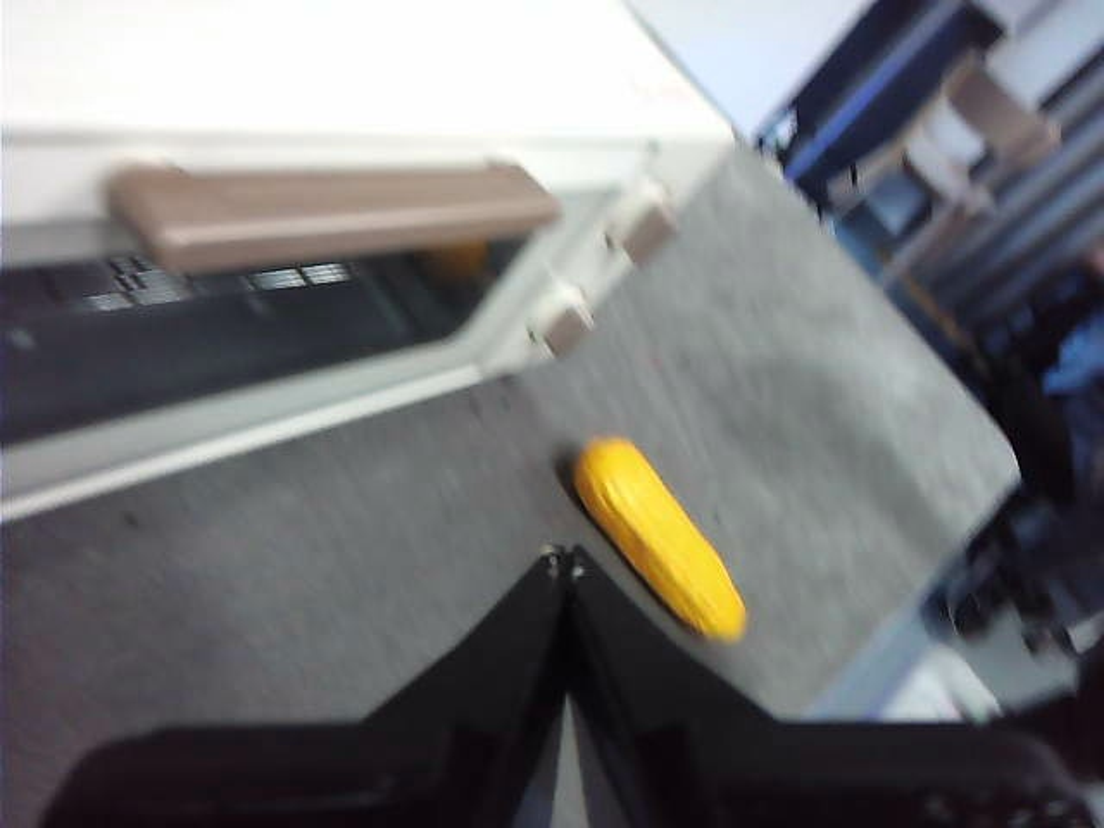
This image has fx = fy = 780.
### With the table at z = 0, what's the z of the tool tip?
22.8 cm

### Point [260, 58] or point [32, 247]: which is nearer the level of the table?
Point [32, 247]

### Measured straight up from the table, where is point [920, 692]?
0.0 cm

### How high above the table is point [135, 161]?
19.2 cm

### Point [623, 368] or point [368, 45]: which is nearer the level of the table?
Point [623, 368]

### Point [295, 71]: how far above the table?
20.4 cm

